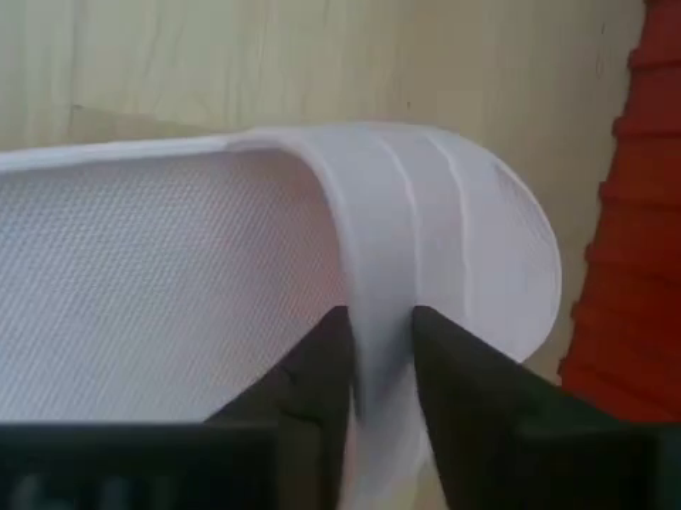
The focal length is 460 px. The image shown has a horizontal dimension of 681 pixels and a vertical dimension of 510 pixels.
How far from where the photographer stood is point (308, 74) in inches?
5.68

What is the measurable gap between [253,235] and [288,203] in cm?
1.4

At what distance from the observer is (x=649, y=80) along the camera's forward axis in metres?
0.21

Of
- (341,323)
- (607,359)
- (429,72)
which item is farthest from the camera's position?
(607,359)

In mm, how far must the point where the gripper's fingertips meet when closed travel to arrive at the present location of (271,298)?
44

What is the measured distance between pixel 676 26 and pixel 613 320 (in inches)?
5.43

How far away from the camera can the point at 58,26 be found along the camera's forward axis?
0.11 m

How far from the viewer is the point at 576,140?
21.1 centimetres

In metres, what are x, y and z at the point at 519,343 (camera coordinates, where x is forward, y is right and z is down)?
(0.163, 0.064, 0.032)

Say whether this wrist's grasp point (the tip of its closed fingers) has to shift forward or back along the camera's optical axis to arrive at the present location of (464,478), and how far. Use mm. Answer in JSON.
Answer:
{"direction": "back", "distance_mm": 34}

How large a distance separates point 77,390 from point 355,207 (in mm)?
89

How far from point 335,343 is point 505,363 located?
0.03 metres

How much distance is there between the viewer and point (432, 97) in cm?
16.8

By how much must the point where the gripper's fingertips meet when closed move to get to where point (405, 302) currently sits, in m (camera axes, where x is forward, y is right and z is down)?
(0.001, 0.003, -0.007)

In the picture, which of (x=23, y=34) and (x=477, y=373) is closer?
(x=477, y=373)

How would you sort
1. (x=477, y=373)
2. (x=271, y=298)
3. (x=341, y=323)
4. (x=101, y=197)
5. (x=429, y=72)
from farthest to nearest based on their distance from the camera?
(x=429, y=72), (x=271, y=298), (x=101, y=197), (x=341, y=323), (x=477, y=373)

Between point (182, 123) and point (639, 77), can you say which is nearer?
point (182, 123)

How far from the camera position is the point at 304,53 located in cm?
14.2

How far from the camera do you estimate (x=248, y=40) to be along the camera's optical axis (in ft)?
0.44

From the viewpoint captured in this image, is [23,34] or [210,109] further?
[210,109]

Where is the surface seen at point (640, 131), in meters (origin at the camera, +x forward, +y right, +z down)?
(0.213, 0.142, -0.059)

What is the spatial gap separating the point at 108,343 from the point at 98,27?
8.2 centimetres

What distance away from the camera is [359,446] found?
0.343 feet

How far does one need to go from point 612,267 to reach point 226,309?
0.19 metres

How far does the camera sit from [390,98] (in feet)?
0.53

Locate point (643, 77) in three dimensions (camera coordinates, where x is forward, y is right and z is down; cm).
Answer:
(21.5, 14.5, -8.5)

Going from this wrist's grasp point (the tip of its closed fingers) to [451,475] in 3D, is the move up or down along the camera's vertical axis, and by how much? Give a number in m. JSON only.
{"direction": "down", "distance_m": 0.021}
